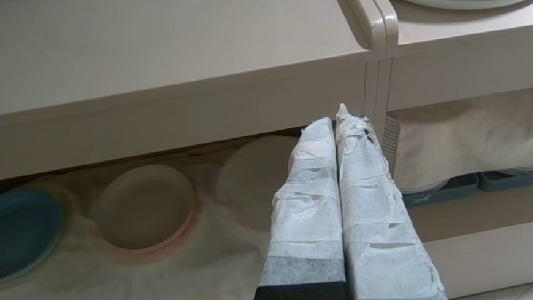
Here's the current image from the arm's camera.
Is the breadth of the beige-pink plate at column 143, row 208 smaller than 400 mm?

yes

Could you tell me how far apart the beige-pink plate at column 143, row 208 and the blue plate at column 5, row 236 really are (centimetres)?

27.5 cm

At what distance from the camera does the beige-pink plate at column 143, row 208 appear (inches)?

31.4 in

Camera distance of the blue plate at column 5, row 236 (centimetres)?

77.6 cm

